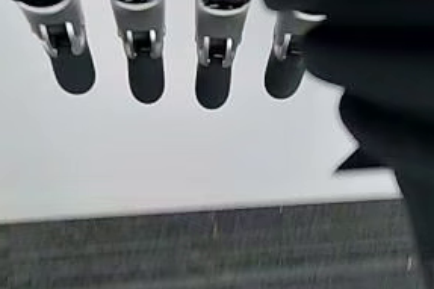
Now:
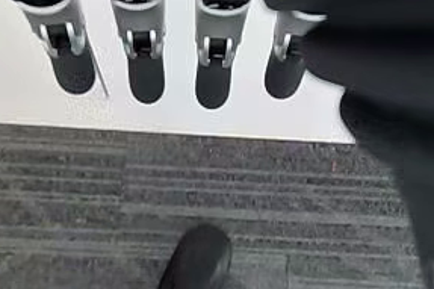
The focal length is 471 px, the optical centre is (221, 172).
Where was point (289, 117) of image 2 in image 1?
[160, 191]
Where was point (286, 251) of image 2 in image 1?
out of view
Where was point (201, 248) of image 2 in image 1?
out of view
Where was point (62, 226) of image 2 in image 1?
out of view
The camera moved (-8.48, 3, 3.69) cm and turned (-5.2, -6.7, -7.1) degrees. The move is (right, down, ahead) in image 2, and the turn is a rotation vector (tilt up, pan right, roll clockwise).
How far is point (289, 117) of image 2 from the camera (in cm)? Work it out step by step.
Match in image 1: (160, 191)
Lens distortion: small
With the camera's turn undone = (160, 191) rotated by (5.2, 6.7, 7.1) degrees = (216, 144)
Shift in x = 216 - 289 = -73 px
Pixels from centre = 216 - 221 = -5 px
Depth = (focal length × move right - pixels from centre × move ahead) / shift = (471 × (-8.48) - (-5) × 3.69) / (-73) = (-3994.08 - (-18.45)) / (-73) = -3975.63 / (-73) = 54.5 cm
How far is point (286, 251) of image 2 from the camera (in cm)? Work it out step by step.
Match in image 1: out of view, so can't triangulate
Depth ≈ 59.6 cm
